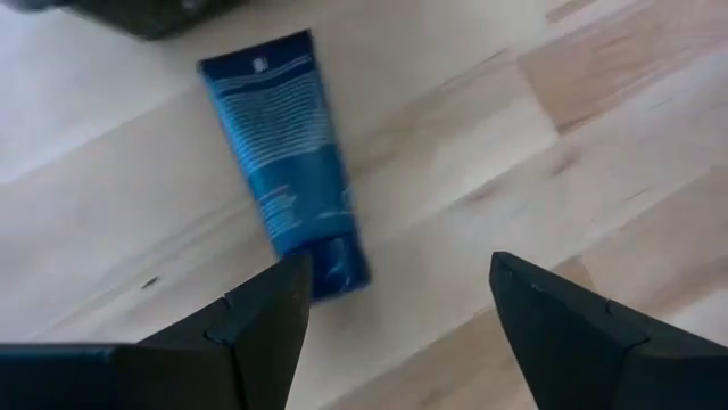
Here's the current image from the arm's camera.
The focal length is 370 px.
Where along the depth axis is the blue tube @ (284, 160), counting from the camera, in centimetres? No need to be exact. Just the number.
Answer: 13
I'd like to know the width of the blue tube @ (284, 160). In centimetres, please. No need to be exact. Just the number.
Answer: 3
